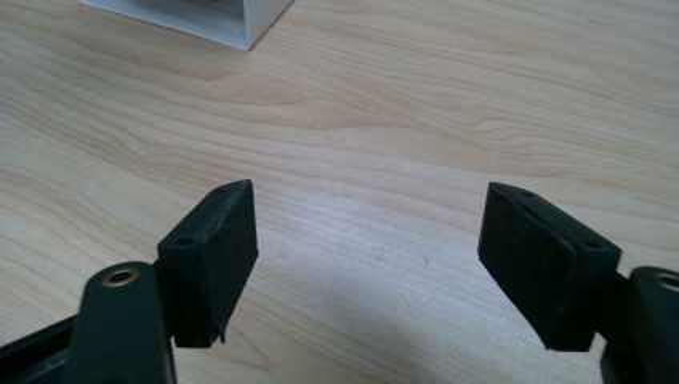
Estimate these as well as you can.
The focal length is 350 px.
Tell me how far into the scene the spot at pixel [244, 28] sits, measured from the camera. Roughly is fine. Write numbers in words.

Nine inches.

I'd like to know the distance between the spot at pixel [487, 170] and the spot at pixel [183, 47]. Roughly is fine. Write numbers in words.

Eight inches.

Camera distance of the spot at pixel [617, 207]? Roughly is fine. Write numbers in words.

Seven inches.

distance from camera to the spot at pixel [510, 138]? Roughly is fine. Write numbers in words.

Seven inches.

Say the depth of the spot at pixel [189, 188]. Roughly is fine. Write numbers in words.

Seven inches.

